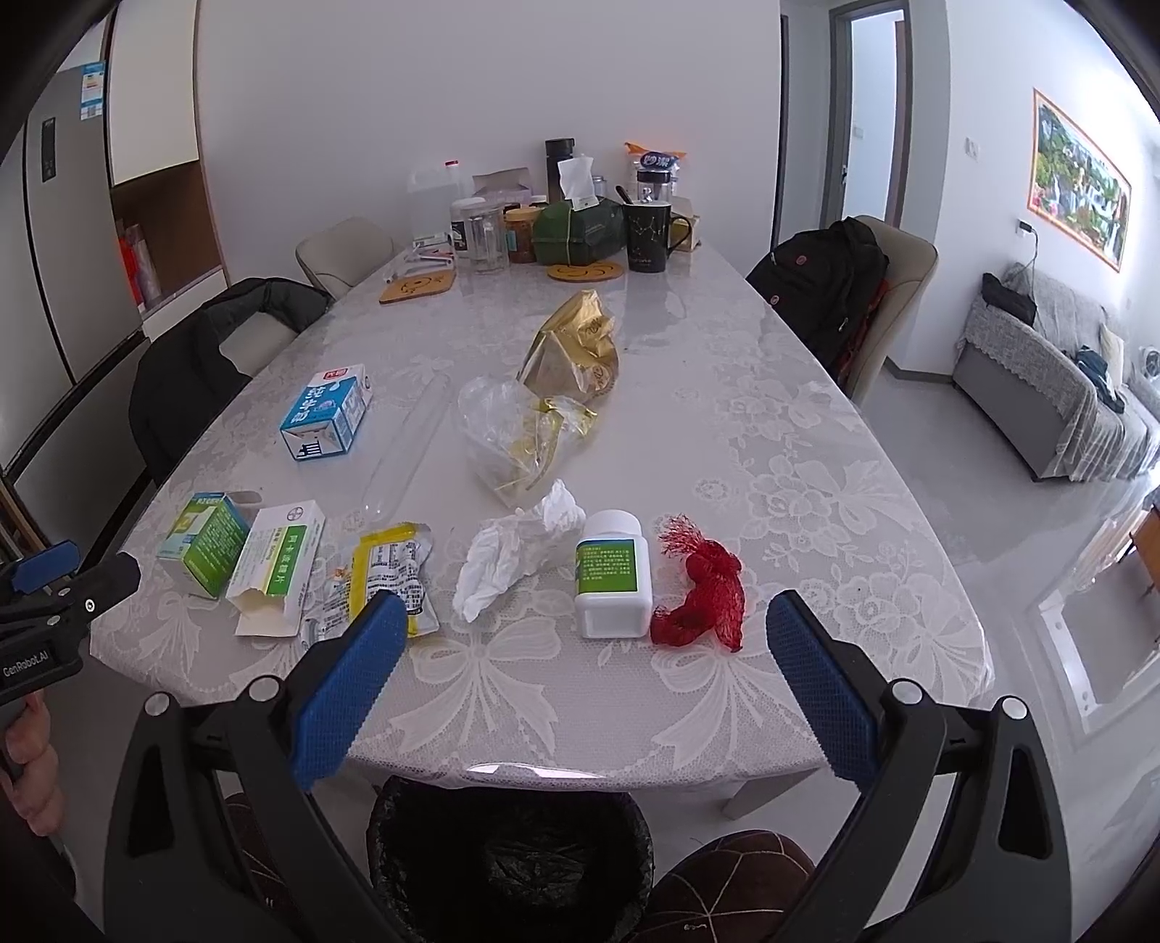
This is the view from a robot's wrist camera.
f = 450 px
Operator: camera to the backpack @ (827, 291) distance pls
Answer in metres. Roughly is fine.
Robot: around 0.82 metres
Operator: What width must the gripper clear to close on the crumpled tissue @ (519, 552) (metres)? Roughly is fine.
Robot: around 0.04 metres
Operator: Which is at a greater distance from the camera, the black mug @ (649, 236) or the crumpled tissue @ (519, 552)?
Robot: the black mug
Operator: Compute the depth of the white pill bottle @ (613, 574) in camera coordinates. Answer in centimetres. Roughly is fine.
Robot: around 23 centimetres
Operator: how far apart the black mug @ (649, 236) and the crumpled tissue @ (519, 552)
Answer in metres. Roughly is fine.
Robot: around 0.64 metres
